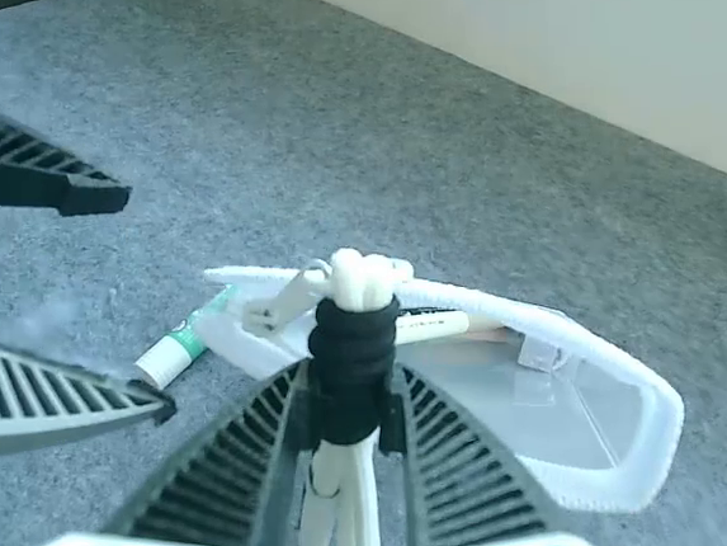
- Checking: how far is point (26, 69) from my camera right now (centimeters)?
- ~51.3cm.
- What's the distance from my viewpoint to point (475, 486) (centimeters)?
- ~8.8cm.
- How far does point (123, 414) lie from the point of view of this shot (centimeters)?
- ~12.5cm.
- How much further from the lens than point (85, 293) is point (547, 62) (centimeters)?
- ~14.8cm.
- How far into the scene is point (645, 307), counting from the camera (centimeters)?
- ~35.1cm.
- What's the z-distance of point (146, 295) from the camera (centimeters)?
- ~34.8cm.
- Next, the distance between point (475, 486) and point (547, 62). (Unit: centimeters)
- ~48.3cm.
